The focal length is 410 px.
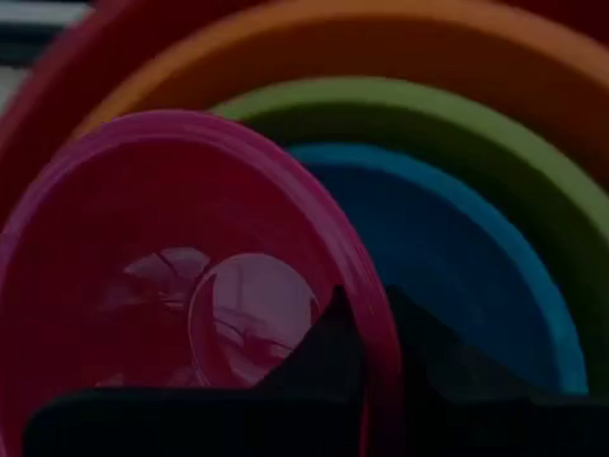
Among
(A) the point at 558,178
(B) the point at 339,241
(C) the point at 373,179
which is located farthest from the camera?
(C) the point at 373,179

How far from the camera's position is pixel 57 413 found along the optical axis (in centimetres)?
3.6

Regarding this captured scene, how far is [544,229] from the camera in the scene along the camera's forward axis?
11.9 centimetres

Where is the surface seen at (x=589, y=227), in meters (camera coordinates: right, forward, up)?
(0.078, 0.109, 0.000)

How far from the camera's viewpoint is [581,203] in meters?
0.11

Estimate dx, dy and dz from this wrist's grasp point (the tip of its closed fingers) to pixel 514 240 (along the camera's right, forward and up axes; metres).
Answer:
(0.045, 0.010, 0.016)

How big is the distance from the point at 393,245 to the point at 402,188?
0.074 ft

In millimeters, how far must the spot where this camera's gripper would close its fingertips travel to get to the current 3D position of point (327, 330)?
33

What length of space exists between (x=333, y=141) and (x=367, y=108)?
0.02 metres

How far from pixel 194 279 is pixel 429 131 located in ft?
0.29

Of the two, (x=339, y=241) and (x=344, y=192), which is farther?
(x=344, y=192)

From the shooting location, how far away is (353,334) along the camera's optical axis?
76 mm

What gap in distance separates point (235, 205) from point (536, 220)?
0.09 metres

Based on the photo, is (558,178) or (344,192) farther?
(344,192)

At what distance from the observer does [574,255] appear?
115mm

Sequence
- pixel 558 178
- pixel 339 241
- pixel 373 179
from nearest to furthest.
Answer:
pixel 339 241, pixel 558 178, pixel 373 179

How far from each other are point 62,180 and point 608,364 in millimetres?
158

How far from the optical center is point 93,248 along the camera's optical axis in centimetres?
12.6

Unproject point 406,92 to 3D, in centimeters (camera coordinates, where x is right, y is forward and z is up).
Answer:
(3.1, 12.3, 4.1)

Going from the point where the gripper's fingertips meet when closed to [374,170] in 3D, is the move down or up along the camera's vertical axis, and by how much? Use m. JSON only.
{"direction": "up", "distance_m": 0.037}

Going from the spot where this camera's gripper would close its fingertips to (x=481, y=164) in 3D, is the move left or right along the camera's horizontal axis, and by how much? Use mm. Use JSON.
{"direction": "right", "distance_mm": 37}

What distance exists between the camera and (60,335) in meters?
0.13

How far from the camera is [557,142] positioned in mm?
117

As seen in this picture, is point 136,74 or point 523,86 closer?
point 523,86

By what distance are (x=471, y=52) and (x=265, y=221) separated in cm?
7.9

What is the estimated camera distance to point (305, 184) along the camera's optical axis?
8.8 centimetres

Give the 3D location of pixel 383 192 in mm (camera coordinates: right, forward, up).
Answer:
(26, 135, 12)
